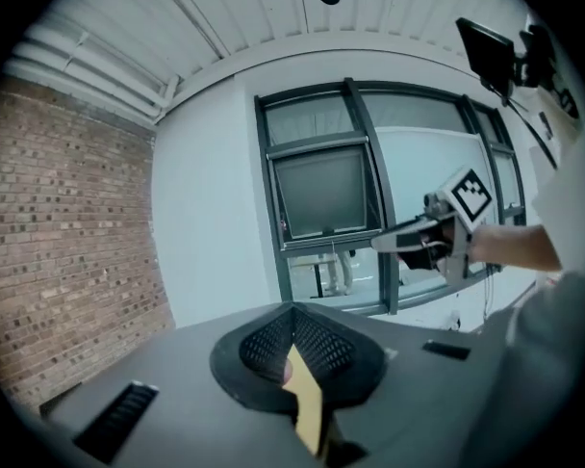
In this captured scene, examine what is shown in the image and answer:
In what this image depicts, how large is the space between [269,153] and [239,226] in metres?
0.671

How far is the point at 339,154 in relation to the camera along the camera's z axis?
1.158 m

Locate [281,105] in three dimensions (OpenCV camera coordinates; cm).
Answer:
(-11.4, -137.8, 124.6)

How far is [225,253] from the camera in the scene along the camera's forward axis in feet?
3.137

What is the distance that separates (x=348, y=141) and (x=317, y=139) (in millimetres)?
259

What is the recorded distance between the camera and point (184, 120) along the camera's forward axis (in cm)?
97.3

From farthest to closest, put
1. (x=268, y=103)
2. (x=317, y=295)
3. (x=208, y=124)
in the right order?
(x=317, y=295) → (x=268, y=103) → (x=208, y=124)

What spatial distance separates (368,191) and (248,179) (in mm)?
1008

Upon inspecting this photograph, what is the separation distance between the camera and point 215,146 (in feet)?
3.034

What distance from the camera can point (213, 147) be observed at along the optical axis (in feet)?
3.045

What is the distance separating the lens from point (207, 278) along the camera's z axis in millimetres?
1003

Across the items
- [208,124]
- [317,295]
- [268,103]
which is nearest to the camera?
[208,124]

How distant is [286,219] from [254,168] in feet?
1.977

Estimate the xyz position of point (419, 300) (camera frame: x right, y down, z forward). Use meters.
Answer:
(1.188, 0.633, 1.047)

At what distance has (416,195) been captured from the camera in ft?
3.402

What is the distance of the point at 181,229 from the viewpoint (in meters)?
1.023

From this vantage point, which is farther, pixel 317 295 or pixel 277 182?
pixel 317 295

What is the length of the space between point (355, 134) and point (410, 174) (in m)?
0.605

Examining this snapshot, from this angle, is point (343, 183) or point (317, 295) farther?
point (317, 295)

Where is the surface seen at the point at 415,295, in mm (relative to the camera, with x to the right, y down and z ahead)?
(1211, 609, 1131)

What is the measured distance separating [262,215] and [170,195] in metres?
0.881

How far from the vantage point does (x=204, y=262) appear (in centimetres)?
99.7

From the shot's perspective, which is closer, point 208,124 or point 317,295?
point 208,124
